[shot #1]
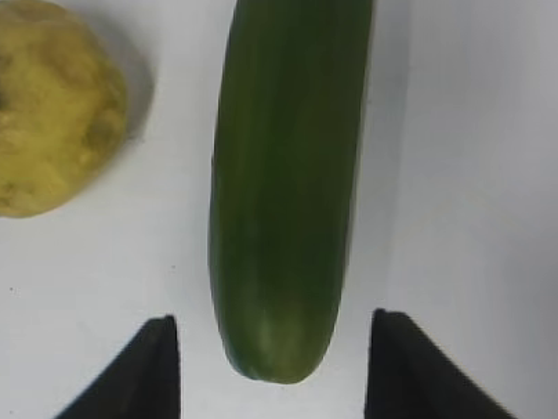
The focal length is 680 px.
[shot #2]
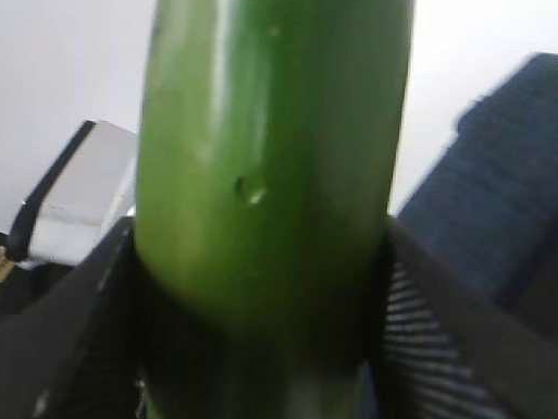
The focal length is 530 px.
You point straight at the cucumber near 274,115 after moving 0.2 centimetres right and 4.5 centimetres up.
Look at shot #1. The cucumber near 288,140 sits 9.9 centimetres from the gripper's fingertips.
